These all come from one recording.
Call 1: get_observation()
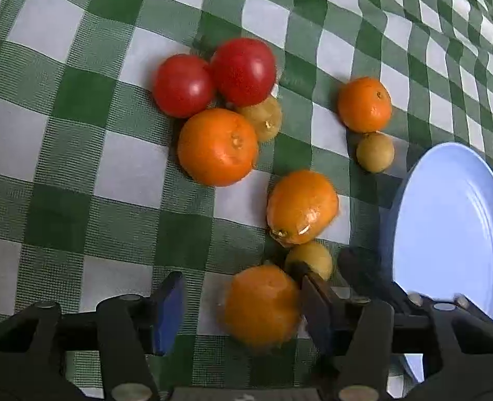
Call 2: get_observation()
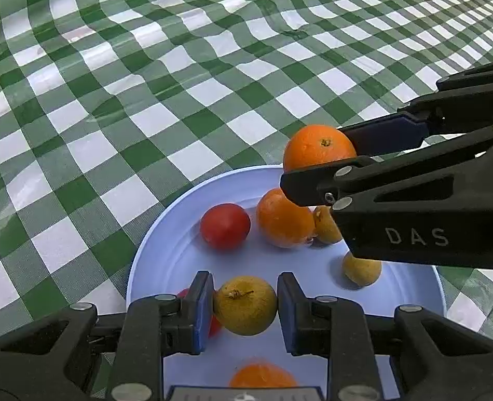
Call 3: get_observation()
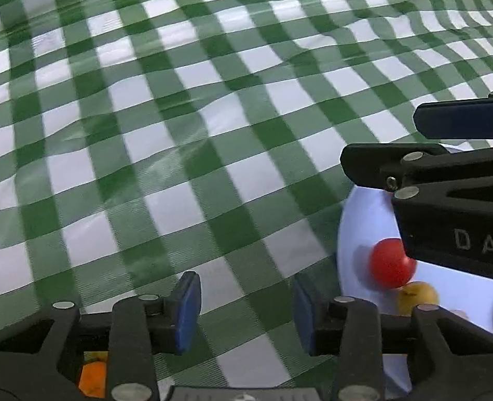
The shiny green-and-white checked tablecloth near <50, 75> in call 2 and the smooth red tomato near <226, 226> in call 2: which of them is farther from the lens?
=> shiny green-and-white checked tablecloth
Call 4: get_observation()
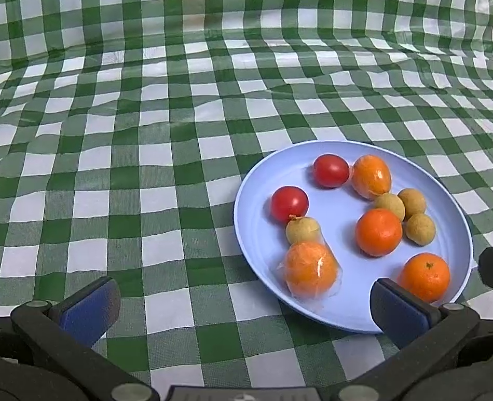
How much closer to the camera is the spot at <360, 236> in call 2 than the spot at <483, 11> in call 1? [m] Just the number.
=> 0.282
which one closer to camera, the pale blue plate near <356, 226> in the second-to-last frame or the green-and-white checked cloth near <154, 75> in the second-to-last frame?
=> pale blue plate
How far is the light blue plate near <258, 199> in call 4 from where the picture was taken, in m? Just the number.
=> 0.329
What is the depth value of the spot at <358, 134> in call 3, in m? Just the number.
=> 0.301
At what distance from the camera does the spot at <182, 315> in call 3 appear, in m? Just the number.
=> 0.109
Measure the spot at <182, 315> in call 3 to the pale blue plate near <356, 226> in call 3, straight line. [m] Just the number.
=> 0.165
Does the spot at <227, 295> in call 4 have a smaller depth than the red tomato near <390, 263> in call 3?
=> No.
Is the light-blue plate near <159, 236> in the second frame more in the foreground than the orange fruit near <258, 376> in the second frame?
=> No.
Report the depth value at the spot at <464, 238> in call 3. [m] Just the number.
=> 0.086
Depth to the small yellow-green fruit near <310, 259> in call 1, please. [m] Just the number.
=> 0.197
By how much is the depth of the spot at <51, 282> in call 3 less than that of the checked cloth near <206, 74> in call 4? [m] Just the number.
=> 0.270
